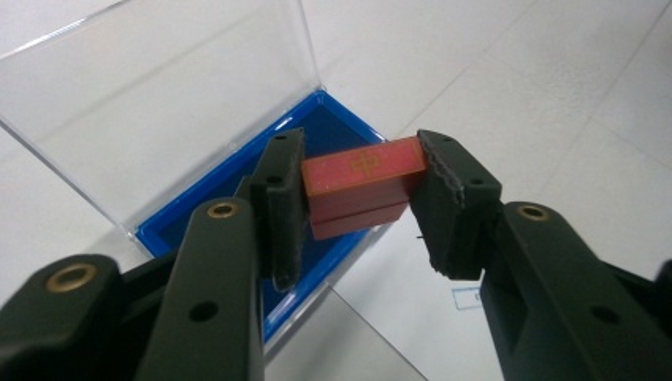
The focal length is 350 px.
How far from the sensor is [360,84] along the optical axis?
241 millimetres

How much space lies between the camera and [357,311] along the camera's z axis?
0.17m

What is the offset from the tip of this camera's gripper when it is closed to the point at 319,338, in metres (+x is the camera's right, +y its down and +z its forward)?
(-0.013, 0.076, 0.057)

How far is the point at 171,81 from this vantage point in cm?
19.1

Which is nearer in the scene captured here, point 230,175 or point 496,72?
point 230,175

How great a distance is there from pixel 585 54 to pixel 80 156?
0.36 metres

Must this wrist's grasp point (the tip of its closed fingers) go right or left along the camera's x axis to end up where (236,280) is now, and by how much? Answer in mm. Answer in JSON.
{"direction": "left", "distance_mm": 21}

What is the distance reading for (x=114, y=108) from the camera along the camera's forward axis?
16.3 centimetres

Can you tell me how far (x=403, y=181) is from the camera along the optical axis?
86 mm

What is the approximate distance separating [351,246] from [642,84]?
0.28m

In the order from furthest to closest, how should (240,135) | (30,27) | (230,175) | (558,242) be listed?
(30,27) > (240,135) > (230,175) > (558,242)

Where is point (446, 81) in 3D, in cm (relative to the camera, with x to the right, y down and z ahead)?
(8.1, -8.0, 25.2)

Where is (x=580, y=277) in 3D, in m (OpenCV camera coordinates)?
(0.040, 0.014, 0.055)

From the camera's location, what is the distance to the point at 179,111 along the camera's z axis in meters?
0.20

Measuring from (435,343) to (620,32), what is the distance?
12.76 inches

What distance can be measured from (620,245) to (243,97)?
0.25 m

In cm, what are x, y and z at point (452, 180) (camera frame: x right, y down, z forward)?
(2.5, -0.2, 7.4)

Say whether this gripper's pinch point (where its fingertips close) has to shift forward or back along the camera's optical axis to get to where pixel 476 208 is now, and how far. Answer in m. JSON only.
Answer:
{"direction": "back", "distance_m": 0.036}

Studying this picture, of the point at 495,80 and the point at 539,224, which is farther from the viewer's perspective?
the point at 495,80

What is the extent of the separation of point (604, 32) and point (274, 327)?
362 mm

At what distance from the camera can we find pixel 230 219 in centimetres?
6.9

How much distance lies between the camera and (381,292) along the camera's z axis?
17.7cm

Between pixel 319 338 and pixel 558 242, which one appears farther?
pixel 319 338

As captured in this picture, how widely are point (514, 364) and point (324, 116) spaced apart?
0.549 feet

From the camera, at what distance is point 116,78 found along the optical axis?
0.16 meters

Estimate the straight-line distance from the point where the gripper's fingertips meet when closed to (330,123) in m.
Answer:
0.10

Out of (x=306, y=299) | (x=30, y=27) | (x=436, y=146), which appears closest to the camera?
(x=436, y=146)
